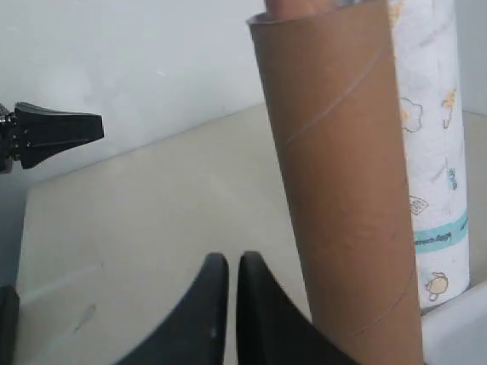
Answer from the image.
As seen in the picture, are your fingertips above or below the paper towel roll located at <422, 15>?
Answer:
In the picture, the fingertips are below the paper towel roll located at <422, 15>.
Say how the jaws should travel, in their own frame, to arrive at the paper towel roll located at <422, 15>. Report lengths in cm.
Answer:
Go 12.0 centimeters to the right, 7.0 centimeters up and 18.2 centimeters forward.
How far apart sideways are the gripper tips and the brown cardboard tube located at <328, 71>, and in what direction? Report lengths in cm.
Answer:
That's 3.1 centimeters to the right.
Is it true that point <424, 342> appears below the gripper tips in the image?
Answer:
Yes.
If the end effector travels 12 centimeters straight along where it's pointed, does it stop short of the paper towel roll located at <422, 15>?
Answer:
Yes.
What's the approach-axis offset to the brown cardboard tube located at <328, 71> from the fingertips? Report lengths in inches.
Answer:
Around 1.5 inches forward.
